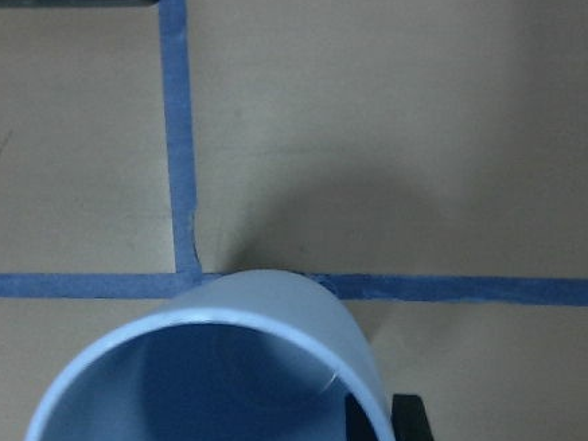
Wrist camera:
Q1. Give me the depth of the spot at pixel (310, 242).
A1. 225 mm

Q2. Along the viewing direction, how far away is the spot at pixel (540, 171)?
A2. 206 mm

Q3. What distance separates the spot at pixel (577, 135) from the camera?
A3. 202 mm

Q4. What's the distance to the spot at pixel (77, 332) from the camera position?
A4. 248 mm

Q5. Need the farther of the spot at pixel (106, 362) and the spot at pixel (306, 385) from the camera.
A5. The spot at pixel (306, 385)

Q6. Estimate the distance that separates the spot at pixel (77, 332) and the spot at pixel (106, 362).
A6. 96 mm

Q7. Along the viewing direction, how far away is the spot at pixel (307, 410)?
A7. 224 mm

